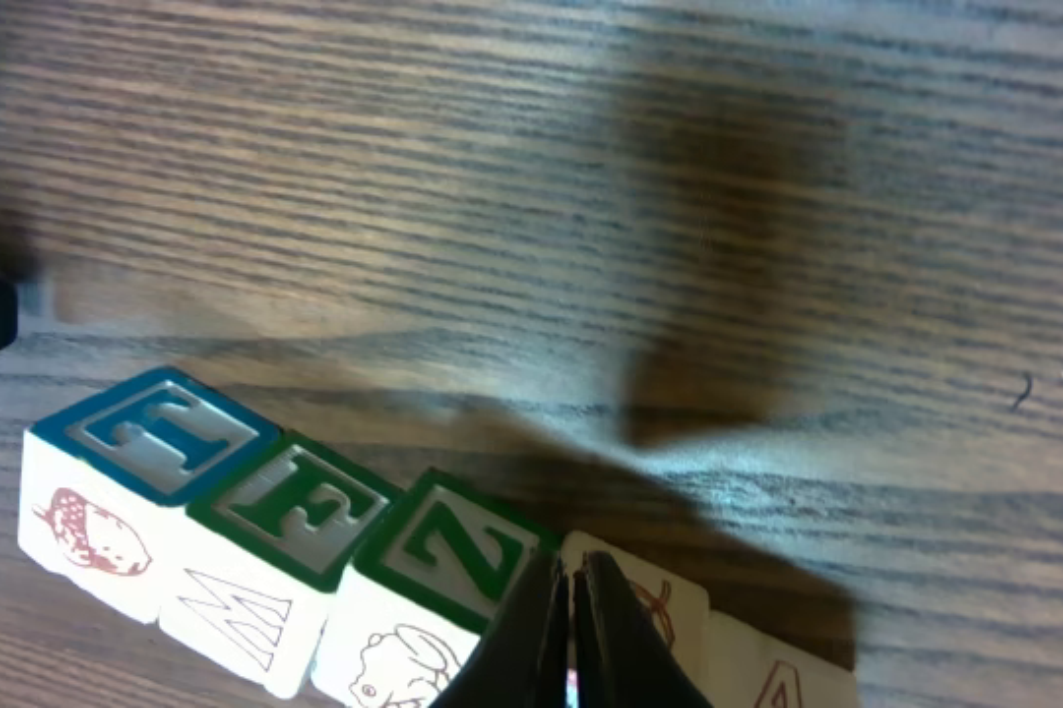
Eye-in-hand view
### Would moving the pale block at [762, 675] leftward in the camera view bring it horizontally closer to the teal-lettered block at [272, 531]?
yes

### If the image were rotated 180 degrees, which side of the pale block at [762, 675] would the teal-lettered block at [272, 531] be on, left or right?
right

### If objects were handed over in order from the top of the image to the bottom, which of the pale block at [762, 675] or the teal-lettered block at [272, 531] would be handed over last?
the pale block

